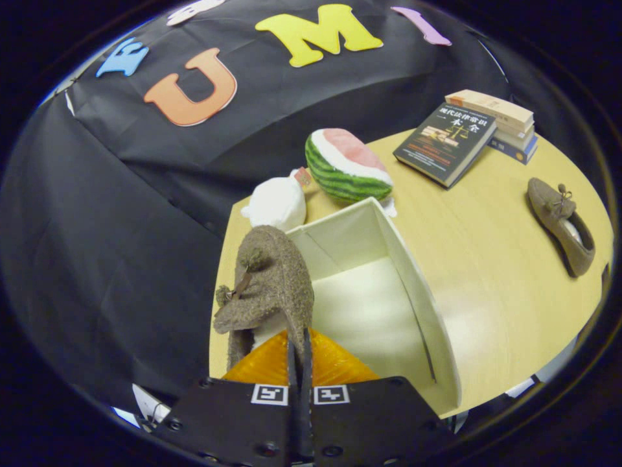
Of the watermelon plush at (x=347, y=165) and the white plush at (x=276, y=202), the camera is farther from the white plush.
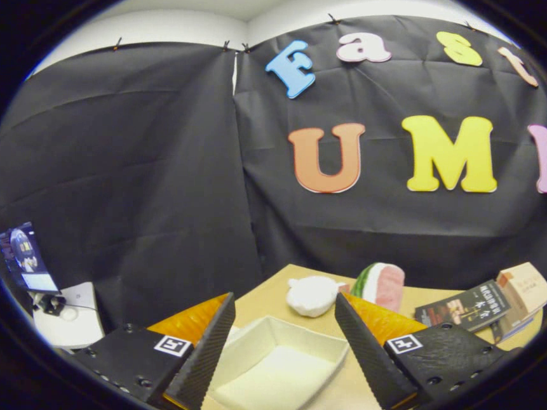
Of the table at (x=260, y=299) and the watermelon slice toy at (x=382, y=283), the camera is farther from the table.
